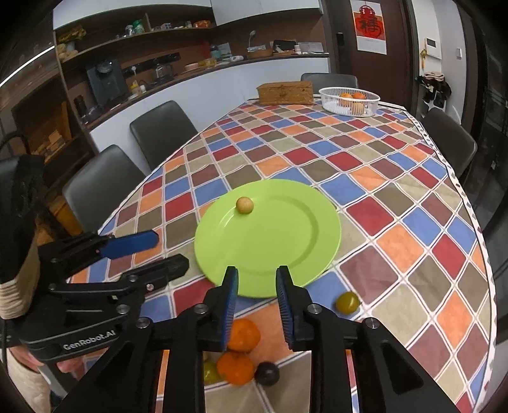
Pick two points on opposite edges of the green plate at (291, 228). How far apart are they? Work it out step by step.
Real size ≈ 21.9 cm
Opposite edges: (197, 262), (337, 213)
Size in pixels = √((337 − 197)² + (262 − 213)²) = 148 px
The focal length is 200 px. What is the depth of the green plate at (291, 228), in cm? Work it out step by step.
Distance = focal length × real size ÷ size in pixels = 200 × 21.9 ÷ 148 = 29.6 cm
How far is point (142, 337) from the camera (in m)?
0.057
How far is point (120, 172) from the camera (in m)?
0.725
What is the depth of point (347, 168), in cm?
38.6
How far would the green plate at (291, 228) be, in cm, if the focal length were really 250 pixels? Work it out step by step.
Distance = focal length × real size ÷ size in pixels = 250 × 21.9 ÷ 148 = 37.0 cm
